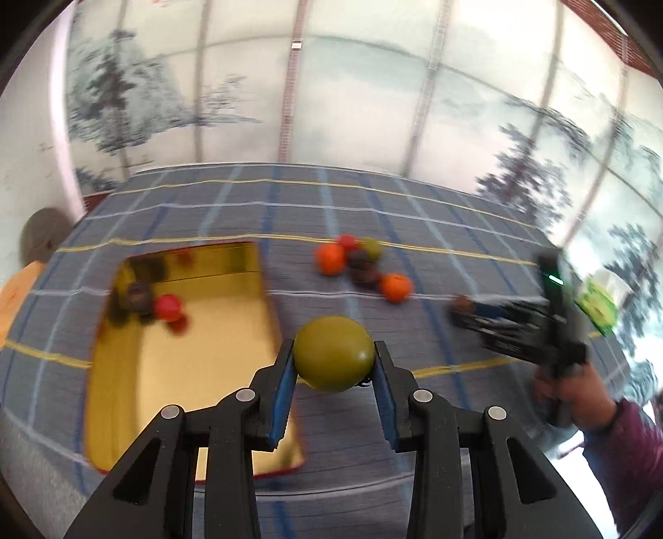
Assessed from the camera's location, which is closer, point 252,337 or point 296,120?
point 252,337

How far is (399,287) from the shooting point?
30.1 centimetres

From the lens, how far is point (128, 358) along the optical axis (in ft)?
0.642

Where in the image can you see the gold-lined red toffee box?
(174, 357)

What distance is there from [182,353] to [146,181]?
525mm

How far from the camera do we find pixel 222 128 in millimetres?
894

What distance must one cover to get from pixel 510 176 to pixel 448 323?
3.204ft

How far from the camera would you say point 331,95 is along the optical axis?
29.20 inches

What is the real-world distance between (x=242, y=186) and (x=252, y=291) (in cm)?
30.6

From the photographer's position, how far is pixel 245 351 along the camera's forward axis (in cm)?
23.7

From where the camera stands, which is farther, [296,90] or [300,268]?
[296,90]

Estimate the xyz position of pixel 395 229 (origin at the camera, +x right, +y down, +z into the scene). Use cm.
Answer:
(11.3, -9.2, 44.6)

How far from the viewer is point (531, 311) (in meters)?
0.245

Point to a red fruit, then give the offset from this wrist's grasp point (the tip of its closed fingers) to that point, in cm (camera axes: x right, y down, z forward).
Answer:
(168, 307), offset (-17.2, -0.6, 9.6)

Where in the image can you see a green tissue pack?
(599,303)

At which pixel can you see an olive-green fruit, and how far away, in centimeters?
(334,353), 10.0 centimeters

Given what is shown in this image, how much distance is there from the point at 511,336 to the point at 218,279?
0.337 metres

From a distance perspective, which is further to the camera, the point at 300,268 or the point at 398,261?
the point at 398,261

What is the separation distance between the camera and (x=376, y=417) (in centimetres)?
20.7

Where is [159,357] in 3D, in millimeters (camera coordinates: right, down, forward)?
(-178, 79, 209)

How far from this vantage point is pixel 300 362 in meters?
0.103
